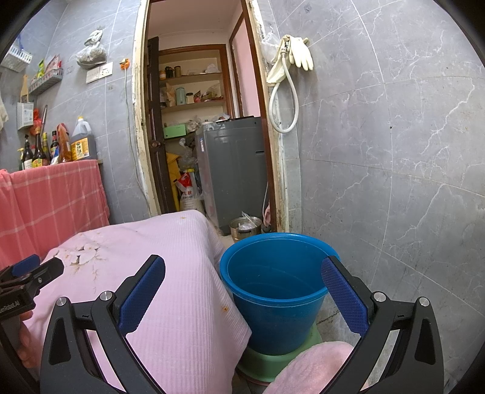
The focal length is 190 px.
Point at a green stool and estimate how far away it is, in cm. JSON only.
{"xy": [253, 361], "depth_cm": 36.4}
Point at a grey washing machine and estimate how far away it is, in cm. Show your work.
Pixel: (231, 159)
Edge pixels: (226, 120), (238, 216)
Size in the image = √((238 − 226)² + (216 − 120)²) = 97 px
Physical size ≈ 71.7 cm
Depth = focal length × physical size ÷ size in the image = 190 × 71.7 ÷ 97 = 140.4 cm
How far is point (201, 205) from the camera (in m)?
1.867
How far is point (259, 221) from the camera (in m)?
1.326
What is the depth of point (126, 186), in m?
0.815
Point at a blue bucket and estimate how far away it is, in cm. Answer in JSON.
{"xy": [272, 274], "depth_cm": 52.3}
